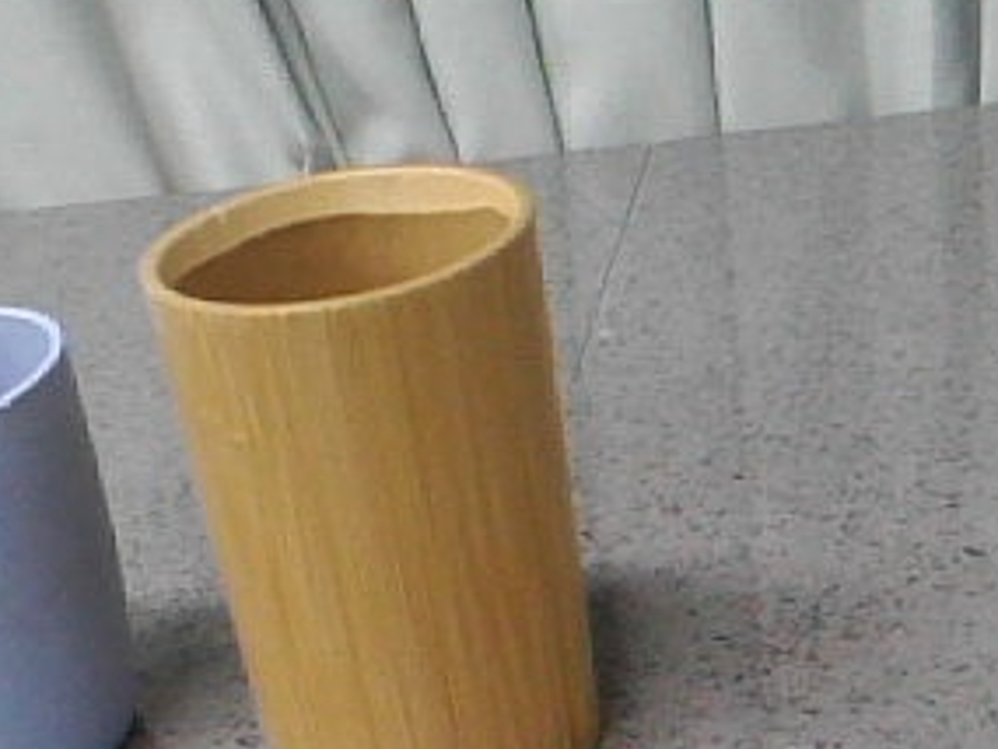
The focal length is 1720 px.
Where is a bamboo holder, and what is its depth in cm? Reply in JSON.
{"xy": [355, 344], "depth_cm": 32.1}
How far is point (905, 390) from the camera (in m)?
0.533
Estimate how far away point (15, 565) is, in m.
0.387
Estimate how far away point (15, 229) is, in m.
0.831
